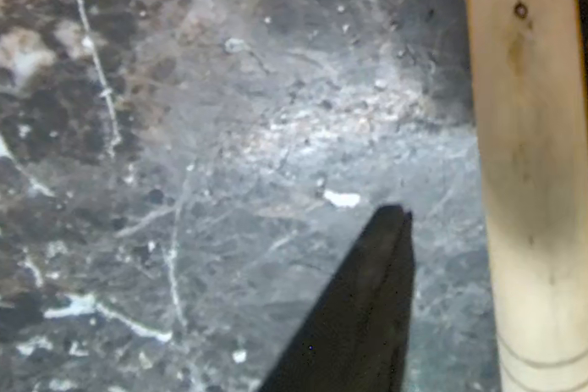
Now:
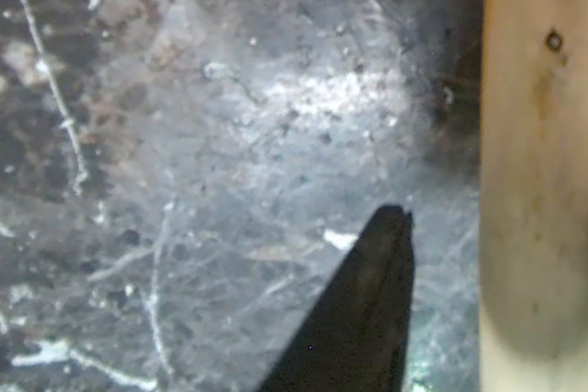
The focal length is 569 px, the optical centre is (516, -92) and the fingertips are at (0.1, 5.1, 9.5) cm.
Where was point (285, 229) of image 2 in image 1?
[290, 188]
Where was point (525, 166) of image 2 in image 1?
[509, 117]
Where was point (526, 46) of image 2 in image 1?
[499, 16]
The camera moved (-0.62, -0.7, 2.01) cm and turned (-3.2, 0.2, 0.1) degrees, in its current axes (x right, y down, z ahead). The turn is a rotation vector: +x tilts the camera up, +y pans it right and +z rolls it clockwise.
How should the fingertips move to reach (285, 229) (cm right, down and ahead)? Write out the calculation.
In image 1: (290, 188)
Lens distortion: small
With the camera's turn undone = (290, 188) rotated by (3.2, -0.2, -0.1) degrees = (294, 150)
Parallax in y = 150 - 229 = -79 px
Pixels from centre = 150 - (-92) = 242 px
Depth = (focal length * move down - pixels from centre * move ahead) / parallax = (569 * (-0.7) - 242 * 2.01) / (-79) = (-398.3 - 486.42) / (-79) = -884.72 / (-79) = 11.2 cm
Right of the camera ≈ -4.6 cm
Down from the camera ≈ 5.9 cm
From the fingertips = (right, down, depth) - fingertips = (-4.6, 5.9, 11.2) - (0.1, 5.1, 9.5) = (-4.7, 0.8, 1.7) cm
Between the fingers? maybe
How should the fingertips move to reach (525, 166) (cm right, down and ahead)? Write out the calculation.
In image 1: (509, 117)
Lens distortion: small
With the camera's turn undone = (509, 117) rotated by (3.2, -0.2, -0.1) degrees = (507, 82)
Parallax in y = 82 - 166 = -84 px
Pixels from centre = 82 - (-92) = 174 px
Depth = (focal length * move down - pixels from centre * move ahead) / parallax = (569 * (-0.7) - 174 * 2.01) / (-84) = (-398.3 - 349.74) / (-84) = -748.04 / (-84) = 8.9 cm
Right of the camera ≈ 0.2 cm
Down from the camera ≈ 3.8 cm
From the fingertips = (right, down, depth) - fingertips = (0.2, 3.8, 8.9) - (0.1, 5.1, 9.5) = (0.1, -1.3, -0.6) cm
Between the fingers? maybe
